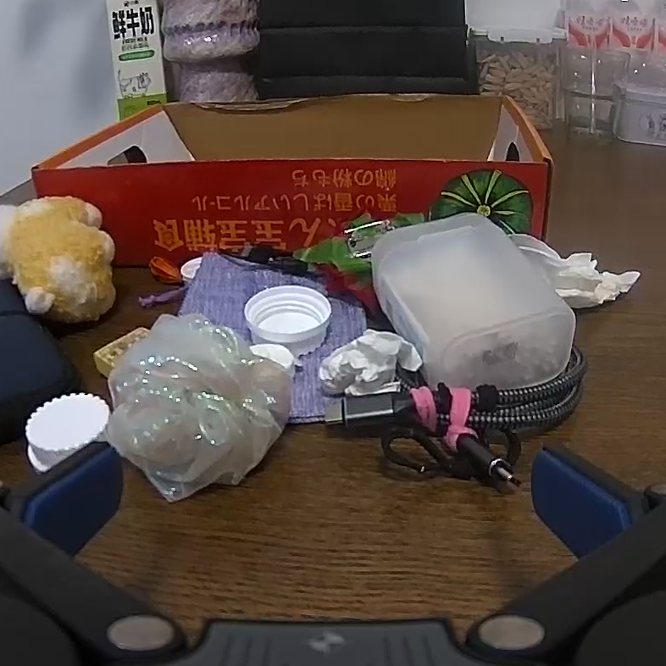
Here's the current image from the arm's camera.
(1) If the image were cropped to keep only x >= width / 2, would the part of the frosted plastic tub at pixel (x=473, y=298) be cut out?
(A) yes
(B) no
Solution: (B) no
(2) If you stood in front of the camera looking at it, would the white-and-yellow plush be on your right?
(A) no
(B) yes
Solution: (B) yes
